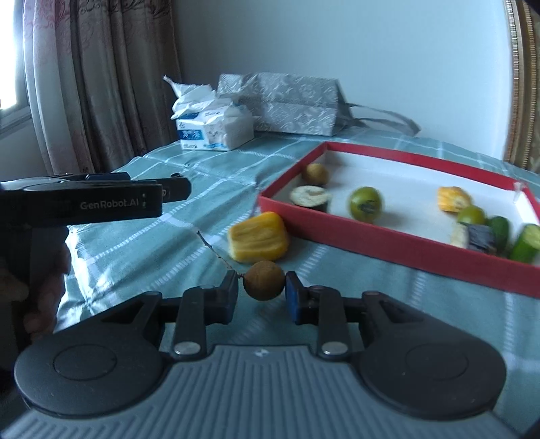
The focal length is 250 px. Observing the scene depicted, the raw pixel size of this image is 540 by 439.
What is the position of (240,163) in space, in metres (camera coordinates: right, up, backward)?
(-0.031, 0.081, -0.393)

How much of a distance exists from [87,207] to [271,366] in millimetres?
119

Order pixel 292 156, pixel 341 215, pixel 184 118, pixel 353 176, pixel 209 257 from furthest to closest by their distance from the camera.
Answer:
pixel 184 118, pixel 292 156, pixel 353 176, pixel 341 215, pixel 209 257

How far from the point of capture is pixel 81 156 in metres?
0.702

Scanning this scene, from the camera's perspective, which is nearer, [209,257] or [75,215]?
[75,215]

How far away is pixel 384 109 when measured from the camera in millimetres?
616

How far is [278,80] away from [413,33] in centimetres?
42.3

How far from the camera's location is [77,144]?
67.8cm

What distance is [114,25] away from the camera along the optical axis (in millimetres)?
621

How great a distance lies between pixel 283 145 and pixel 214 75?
0.686 metres

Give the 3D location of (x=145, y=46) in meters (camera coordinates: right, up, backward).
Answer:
(-0.446, 0.656, -0.745)

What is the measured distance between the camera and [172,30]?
86.6 cm

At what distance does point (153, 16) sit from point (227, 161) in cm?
98.8

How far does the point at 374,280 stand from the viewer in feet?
0.559

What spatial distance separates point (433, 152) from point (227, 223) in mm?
396

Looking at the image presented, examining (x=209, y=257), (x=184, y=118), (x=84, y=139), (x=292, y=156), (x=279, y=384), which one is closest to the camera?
(x=279, y=384)

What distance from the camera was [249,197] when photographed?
29.5 cm

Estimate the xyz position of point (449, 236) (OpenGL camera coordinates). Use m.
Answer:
(0.183, -0.021, -0.193)

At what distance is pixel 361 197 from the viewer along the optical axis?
21.1cm

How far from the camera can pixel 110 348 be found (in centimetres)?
5.0

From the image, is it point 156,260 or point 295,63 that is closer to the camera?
point 156,260

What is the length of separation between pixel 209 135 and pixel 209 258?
0.306 meters
